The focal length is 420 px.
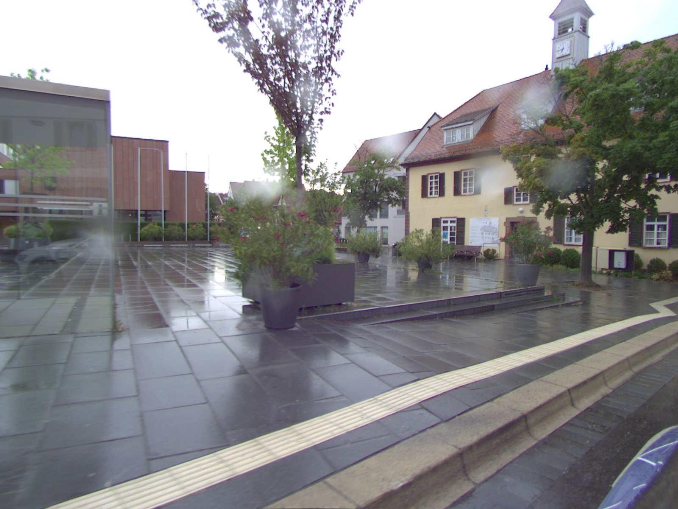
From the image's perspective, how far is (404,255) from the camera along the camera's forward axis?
1548 centimetres

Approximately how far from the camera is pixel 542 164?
13840 mm

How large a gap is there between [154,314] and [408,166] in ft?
89.3

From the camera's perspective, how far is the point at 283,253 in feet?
20.7

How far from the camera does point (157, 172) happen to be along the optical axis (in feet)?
132

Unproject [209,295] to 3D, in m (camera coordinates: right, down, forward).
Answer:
(-2.59, 0.78, 8.27)

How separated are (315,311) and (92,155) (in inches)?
1539

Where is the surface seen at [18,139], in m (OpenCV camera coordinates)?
(-4.74, -1.63, 5.93)

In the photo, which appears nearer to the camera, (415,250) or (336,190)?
(415,250)

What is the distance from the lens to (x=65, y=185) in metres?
36.6

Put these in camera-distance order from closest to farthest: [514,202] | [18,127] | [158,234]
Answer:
1. [18,127]
2. [514,202]
3. [158,234]

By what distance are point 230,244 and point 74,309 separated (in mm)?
3253

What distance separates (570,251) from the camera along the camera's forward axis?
22225 millimetres

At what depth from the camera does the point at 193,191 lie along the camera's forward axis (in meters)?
44.3

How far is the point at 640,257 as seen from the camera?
66.4ft

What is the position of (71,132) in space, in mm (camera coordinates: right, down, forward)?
(-4076, -1783, 6163)

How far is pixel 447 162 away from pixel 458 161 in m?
0.89

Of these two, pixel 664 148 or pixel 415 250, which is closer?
pixel 664 148

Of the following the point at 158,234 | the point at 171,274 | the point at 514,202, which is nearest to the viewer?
the point at 171,274

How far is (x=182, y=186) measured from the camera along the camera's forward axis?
4368 cm

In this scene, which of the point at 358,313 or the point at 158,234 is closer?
the point at 358,313

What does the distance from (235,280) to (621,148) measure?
12.0 m

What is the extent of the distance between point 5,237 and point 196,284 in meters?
10.3
